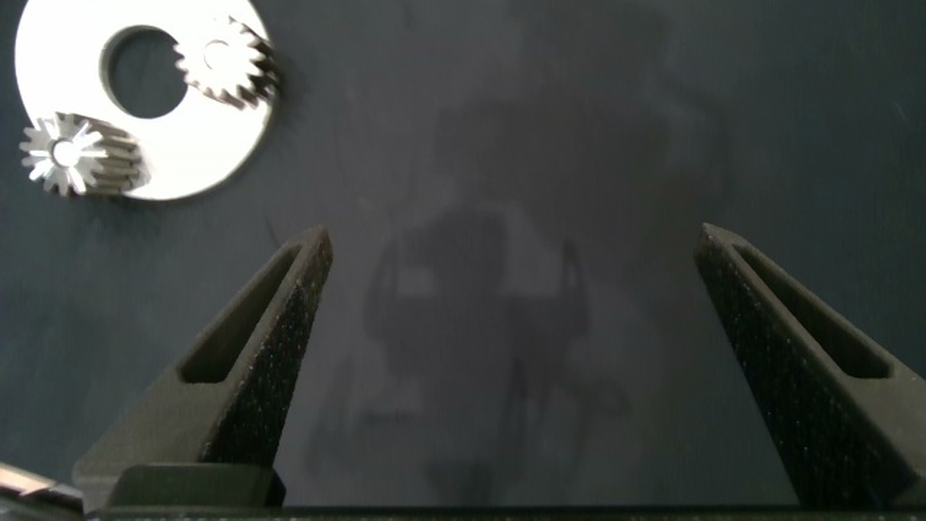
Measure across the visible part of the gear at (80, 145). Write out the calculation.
Physical span ≈ 4.0 cm
Endpoints: (80, 116), (80, 194)
Span in pixels = 194 − 116 = 78 px
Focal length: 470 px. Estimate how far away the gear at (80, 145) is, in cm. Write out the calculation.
Distance = focal length × physical span / span in pixels = 470 × 4.0 / 78 = 24.1 cm
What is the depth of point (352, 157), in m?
0.273
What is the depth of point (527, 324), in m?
0.285
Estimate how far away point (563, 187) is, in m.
0.278
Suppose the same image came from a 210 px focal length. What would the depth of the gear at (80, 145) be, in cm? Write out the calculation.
Distance = focal length × physical span / span in pixels = 210 × 4.0 / 78 = 10.8 cm
